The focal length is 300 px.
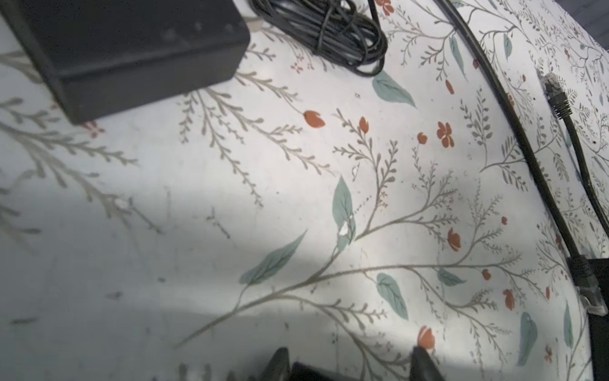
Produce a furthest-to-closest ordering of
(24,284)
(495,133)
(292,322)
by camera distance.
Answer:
(495,133) → (292,322) → (24,284)

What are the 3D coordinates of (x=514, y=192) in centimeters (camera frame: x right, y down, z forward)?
(15.2, 0.1, 20.1)

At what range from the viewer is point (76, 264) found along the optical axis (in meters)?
0.09

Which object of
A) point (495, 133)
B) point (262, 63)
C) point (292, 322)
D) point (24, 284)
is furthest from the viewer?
point (495, 133)

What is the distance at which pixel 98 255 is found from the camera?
8.8cm

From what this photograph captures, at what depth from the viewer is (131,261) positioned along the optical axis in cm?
9.1

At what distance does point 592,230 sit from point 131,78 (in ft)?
1.21

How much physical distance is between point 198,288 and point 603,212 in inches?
14.85

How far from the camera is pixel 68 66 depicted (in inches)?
2.87

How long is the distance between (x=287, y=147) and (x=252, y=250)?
39 mm

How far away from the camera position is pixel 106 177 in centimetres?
9.3

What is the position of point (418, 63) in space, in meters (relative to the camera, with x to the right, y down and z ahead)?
(0.070, -0.073, 0.179)

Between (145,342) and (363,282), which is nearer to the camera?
(145,342)

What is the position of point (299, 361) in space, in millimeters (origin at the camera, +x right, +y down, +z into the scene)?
(-1, 54, 104)

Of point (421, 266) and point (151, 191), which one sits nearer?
point (151, 191)

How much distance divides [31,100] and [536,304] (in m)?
0.26

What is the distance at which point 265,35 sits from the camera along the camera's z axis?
0.431 ft

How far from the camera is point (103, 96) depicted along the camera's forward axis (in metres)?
0.09

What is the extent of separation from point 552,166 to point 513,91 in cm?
7.2

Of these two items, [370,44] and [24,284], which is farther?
[370,44]

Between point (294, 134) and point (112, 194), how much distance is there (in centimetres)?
6.3

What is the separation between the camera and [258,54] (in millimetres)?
127

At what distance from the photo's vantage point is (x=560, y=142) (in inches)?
10.51
